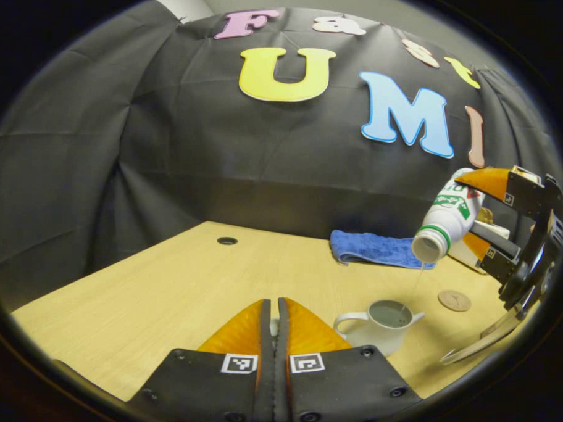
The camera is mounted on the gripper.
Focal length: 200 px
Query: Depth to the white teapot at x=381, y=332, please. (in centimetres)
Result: Around 14.6 cm
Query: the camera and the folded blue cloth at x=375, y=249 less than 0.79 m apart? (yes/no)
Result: Yes
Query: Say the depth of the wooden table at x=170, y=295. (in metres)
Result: Around 0.238 m
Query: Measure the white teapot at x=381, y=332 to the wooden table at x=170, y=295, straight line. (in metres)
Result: Around 0.289 m
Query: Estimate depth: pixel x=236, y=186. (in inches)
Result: Around 25.0 in
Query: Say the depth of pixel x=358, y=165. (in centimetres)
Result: Around 57.0 cm
